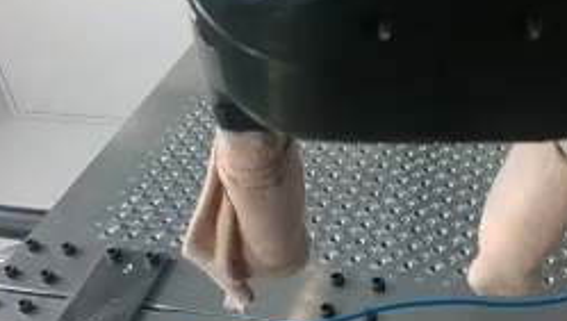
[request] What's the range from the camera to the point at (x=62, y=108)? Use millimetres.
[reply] It's about 2024 mm away.
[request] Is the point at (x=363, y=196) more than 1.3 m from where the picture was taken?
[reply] no
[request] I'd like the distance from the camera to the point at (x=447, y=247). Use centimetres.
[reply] Maybe 50.5 cm.
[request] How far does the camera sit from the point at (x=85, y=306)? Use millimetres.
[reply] Looks like 494 mm.
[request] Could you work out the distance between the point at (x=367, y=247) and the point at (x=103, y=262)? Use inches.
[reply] 7.8 in or so.
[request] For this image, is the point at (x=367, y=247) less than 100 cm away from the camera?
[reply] yes
